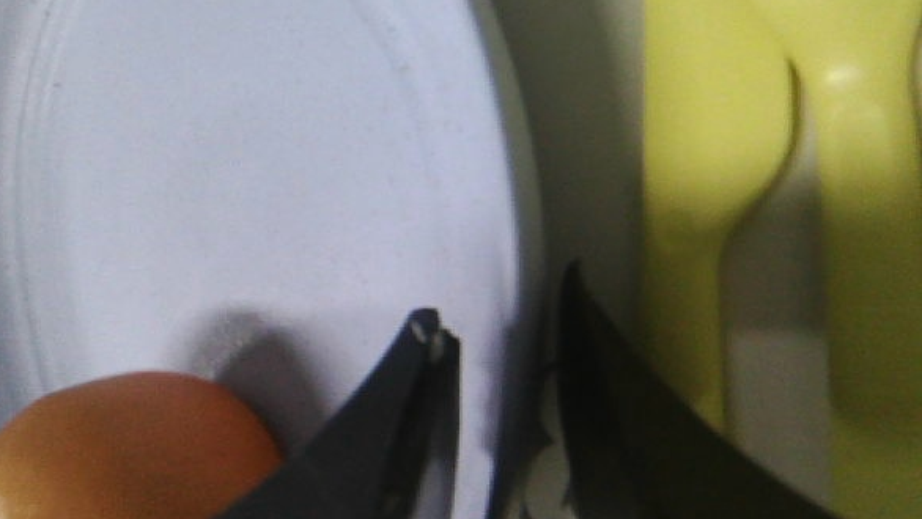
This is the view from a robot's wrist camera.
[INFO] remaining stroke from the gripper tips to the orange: 12 millimetres
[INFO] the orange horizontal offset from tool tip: left: 69 millimetres
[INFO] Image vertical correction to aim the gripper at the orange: down
